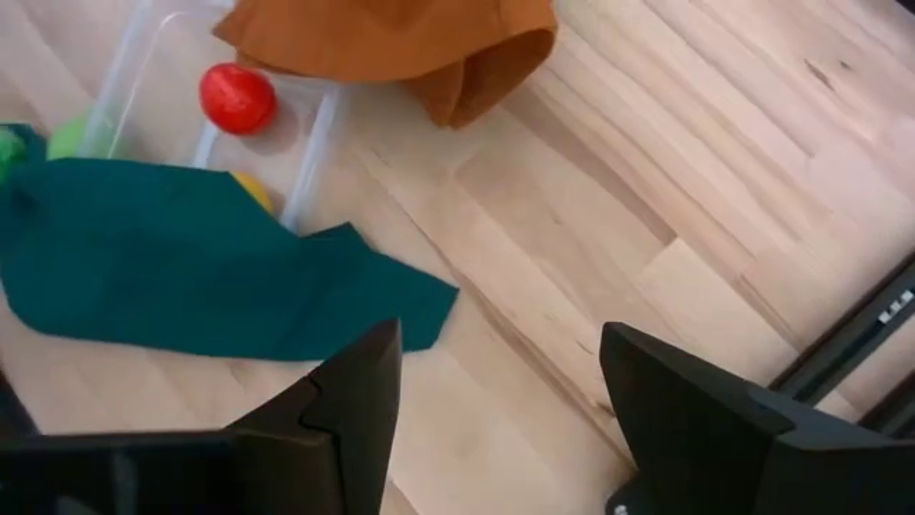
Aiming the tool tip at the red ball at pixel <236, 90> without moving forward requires 180 mm to the left and 56 mm up.
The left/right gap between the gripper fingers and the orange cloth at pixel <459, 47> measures 10 mm to the left.
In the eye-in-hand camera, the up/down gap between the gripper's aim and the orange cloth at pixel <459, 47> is 75 mm up.
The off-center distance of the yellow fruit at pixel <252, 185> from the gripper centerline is 165 mm to the left.
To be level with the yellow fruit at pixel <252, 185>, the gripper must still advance 248 mm.
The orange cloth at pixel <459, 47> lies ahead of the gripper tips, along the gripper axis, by 158 mm.
